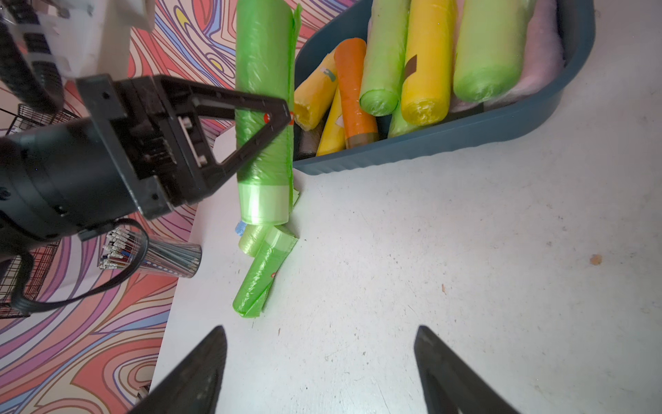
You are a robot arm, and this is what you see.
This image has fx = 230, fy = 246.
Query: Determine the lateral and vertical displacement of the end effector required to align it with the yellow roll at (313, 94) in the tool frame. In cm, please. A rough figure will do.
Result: left by 1 centimeter; up by 7 centimeters
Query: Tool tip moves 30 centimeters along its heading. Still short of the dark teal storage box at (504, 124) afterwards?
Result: nope
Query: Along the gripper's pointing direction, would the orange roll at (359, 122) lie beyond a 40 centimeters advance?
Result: nope
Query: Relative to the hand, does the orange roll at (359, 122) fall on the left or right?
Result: right
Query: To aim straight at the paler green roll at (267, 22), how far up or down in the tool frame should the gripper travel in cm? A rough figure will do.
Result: up by 12 centimeters
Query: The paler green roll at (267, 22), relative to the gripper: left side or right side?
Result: left
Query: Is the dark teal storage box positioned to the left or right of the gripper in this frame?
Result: right
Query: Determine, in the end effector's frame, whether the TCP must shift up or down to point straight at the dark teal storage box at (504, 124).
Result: up
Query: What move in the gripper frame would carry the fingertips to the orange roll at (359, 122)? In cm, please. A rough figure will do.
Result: right by 5 centimeters / up by 4 centimeters / forward by 26 centimeters
